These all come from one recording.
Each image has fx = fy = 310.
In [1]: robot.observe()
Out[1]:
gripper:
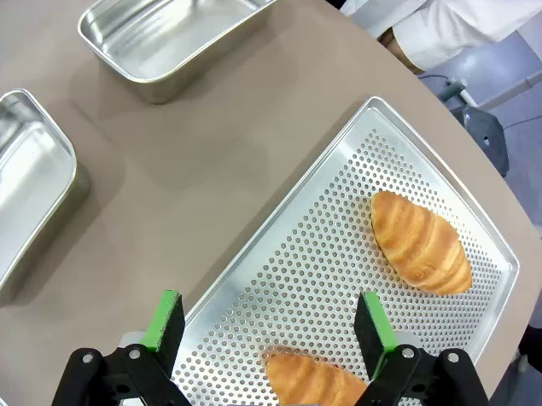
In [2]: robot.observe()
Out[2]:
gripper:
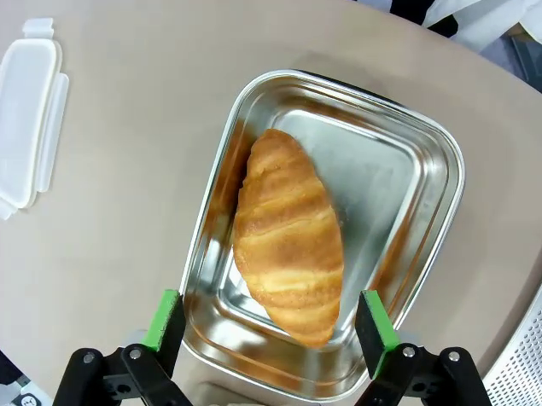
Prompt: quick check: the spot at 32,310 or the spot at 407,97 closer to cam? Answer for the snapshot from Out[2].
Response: spot at 407,97

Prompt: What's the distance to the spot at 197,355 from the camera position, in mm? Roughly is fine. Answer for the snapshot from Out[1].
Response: 236

